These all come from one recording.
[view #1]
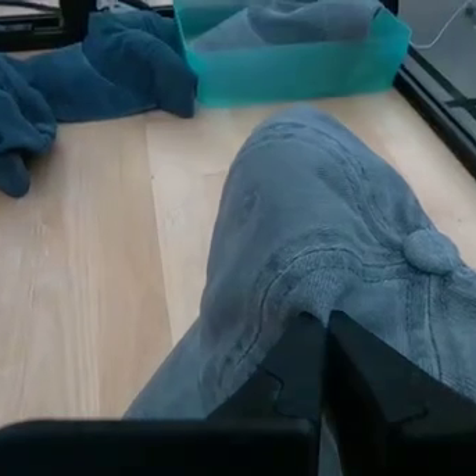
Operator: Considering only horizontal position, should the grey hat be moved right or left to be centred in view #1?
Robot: Left.
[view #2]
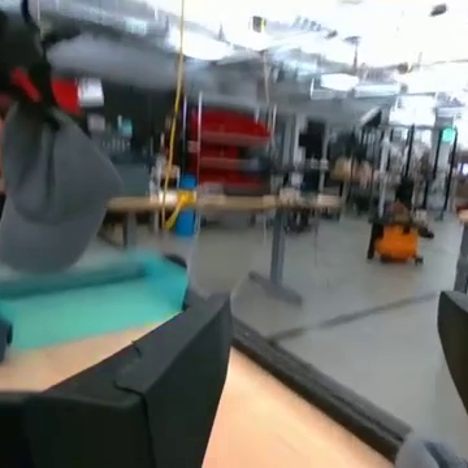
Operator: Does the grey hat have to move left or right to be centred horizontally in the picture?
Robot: Right.
